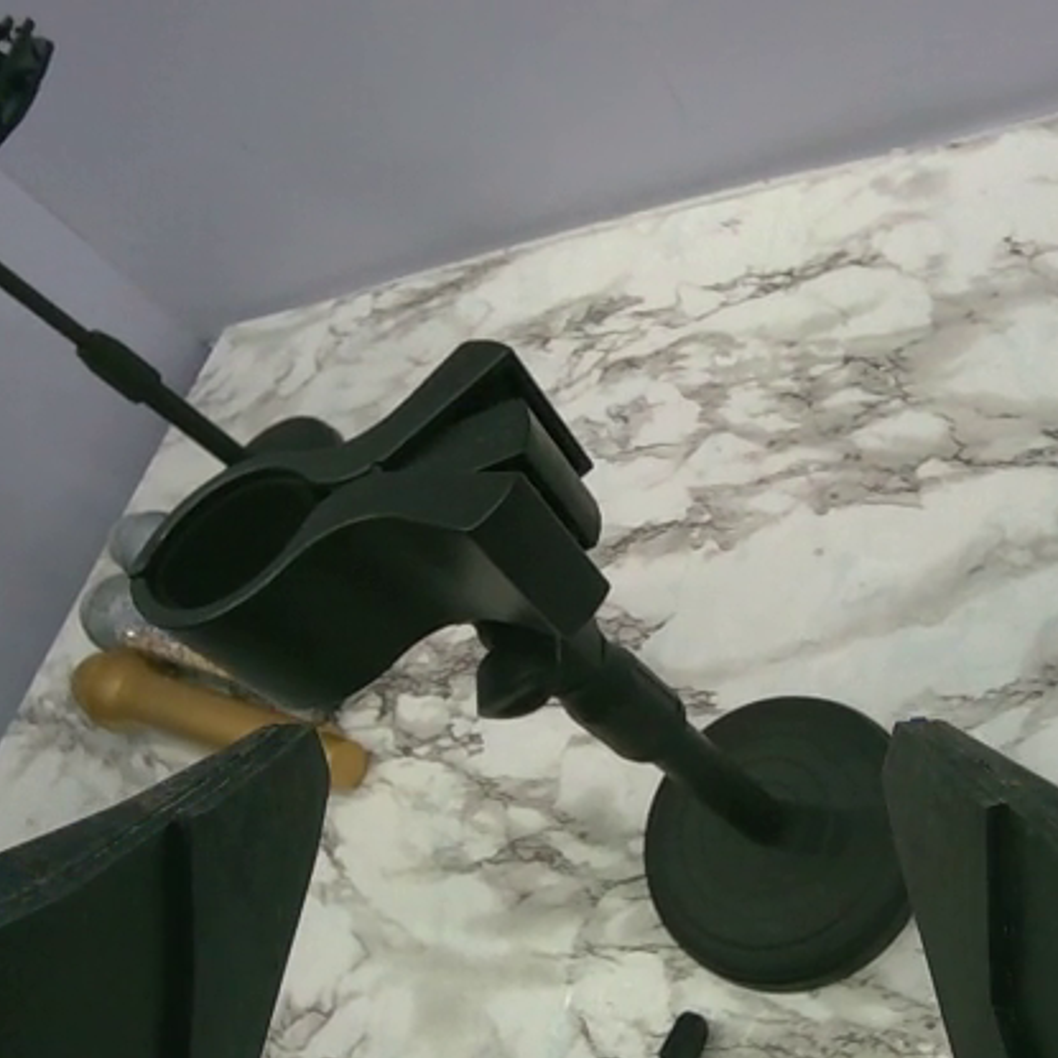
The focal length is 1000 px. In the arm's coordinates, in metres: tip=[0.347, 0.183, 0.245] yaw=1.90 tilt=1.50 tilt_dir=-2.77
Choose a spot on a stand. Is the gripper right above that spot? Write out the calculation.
Stand: pixel (307, 567)
Where the gripper would land: (964, 1052)
Error right in the image ~ -0.065 m
Error up in the image ~ 0.054 m
Image right, in the arm's axes = (cos(yaw), sin(yaw)) = (cos(1.90), sin(1.90)) = (-0.323, 0.946)
Image up, in the arm's axes = (-sin(yaw), cos(yaw)) = (-0.946, -0.323)
Move = error right * image right + error up * image up = -0.065 * (-0.323, 0.946) + 0.054 * (-0.946, -0.323) = (-0.030, -0.079) m
New position = tip + move = (0.347, 0.183) + (-0.030, -0.079) = (0.317, 0.104) m
Distance to move = sqrt((-0.030)**2 + (-0.079)**2) = 0.085 m
Lined up (within 0.02 m)? 0.085 >= 0.02, so no
